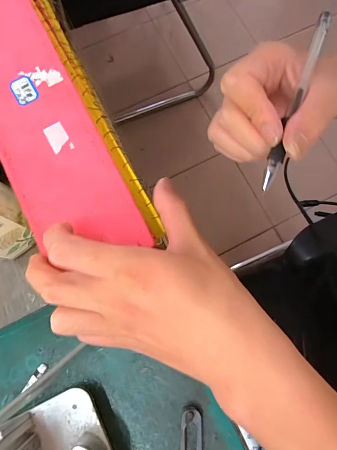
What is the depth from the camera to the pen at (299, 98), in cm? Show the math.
Edge pixels: (327, 11), (265, 191)
Actual size across the line of sight ≈ 12.6 cm
Apparent size = sqrt((327 - 265)^2 + (191 - 11)^2) = 190 px
Focal length ≈ 320 px
Distance from the camera = focal length * actual size / apparent size = 320 * 12.6 / 190 = 21.2 cm
